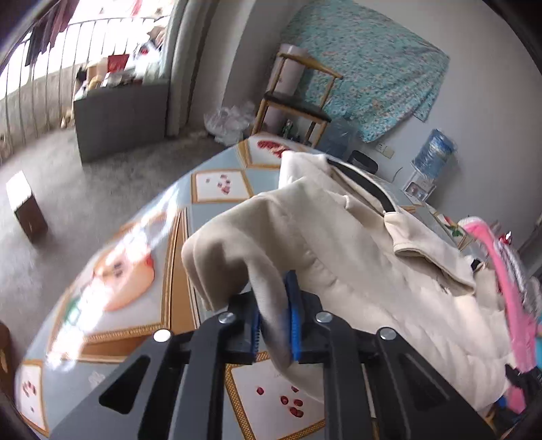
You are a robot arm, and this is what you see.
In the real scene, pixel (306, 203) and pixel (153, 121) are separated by 1216 mm, point to point.
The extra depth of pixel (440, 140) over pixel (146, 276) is 952 mm.
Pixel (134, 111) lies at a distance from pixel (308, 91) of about 1319 mm.
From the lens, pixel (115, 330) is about 94 mm away.
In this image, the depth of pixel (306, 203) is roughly 180 mm.
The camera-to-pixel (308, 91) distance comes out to 1442 mm.
